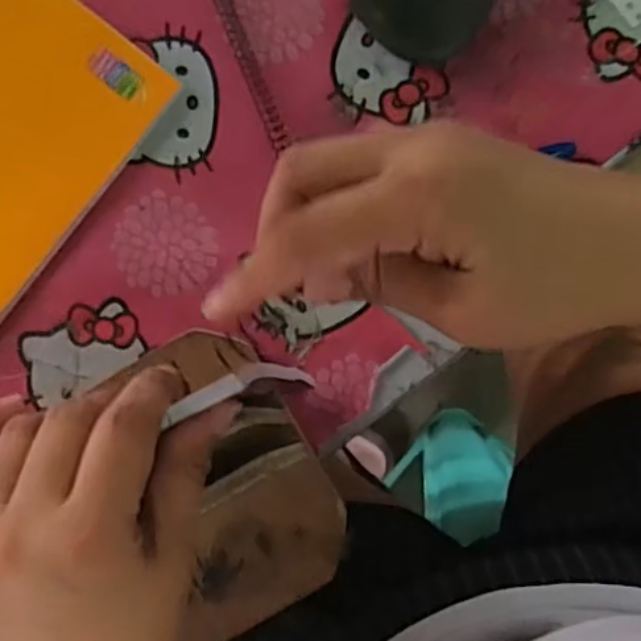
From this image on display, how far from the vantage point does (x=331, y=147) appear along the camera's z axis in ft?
0.807

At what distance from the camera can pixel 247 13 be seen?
490 millimetres

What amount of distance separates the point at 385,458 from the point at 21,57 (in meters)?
0.755

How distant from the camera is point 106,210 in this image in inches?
19.31

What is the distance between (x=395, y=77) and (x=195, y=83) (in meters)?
0.123

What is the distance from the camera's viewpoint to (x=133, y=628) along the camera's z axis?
0.246m

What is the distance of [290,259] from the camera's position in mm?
238

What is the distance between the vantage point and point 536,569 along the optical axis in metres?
0.395

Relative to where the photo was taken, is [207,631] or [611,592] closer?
[611,592]

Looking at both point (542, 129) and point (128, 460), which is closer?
point (128, 460)

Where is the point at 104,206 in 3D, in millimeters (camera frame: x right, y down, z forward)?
(-134, -70, 490)

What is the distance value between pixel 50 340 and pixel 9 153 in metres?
0.119

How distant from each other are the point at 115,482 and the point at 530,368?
472 mm

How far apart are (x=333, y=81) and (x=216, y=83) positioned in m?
0.072

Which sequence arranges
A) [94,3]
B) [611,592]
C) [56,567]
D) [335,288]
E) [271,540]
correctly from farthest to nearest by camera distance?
[94,3], [271,540], [611,592], [335,288], [56,567]

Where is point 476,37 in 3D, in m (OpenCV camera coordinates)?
(0.092, -0.165, 0.466)

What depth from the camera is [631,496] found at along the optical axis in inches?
17.79

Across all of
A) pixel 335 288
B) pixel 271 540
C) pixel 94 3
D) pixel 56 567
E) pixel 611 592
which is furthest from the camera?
pixel 94 3

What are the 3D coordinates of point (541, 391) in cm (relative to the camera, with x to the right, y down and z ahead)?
(17.9, 5.7, 62.6)

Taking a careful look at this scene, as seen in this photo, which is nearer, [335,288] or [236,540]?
[335,288]

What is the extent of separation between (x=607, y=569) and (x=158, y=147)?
0.354m

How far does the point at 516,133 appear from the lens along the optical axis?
46.1 cm

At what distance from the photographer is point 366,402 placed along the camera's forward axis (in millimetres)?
462
